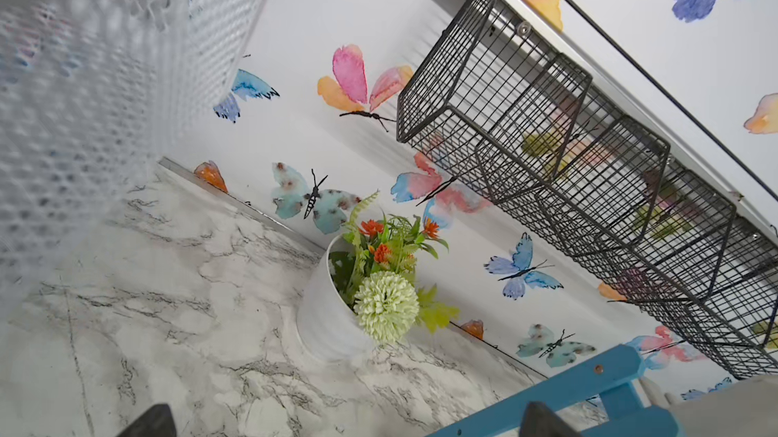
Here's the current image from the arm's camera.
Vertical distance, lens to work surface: 372 millimetres
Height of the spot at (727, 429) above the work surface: 314 millimetres
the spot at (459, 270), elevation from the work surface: 88 millimetres
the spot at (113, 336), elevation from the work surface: 0 millimetres
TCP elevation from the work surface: 286 millimetres
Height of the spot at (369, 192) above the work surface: 118 millimetres
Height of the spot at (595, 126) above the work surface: 360 millimetres
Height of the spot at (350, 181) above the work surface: 117 millimetres
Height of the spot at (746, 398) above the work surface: 328 millimetres
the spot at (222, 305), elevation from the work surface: 0 millimetres
